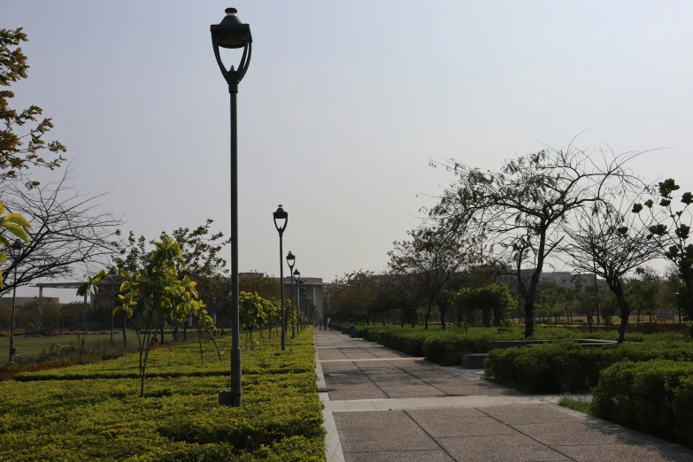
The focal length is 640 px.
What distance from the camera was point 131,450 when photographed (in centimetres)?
638

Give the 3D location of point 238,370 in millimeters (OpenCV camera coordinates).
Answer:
(-1453, 1875, 8555)

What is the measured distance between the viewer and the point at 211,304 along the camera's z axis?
1752 inches

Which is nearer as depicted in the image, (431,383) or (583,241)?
(431,383)

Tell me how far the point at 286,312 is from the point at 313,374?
29.1 metres

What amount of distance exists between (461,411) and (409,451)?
122 inches

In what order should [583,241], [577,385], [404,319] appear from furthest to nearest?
[404,319], [583,241], [577,385]

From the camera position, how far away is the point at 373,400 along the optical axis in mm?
11727

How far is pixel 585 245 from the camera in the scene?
1811 cm

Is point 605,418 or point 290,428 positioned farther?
point 605,418

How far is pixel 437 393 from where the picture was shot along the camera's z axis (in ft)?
40.9

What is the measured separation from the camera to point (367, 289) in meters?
72.6

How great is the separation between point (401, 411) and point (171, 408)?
11.7ft

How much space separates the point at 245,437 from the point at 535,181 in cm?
1535

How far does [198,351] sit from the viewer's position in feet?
77.9

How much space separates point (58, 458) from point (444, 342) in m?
15.2

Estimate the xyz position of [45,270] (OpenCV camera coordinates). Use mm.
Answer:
(-7205, 943, 15227)

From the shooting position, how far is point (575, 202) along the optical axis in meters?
19.8

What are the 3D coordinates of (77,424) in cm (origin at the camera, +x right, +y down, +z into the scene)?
(-328, 236, 776)

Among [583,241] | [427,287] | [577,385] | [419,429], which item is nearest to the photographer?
[419,429]

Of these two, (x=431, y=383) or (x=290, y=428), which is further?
(x=431, y=383)

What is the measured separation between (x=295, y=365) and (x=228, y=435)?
8.64 m

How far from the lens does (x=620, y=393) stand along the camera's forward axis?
8.42 metres
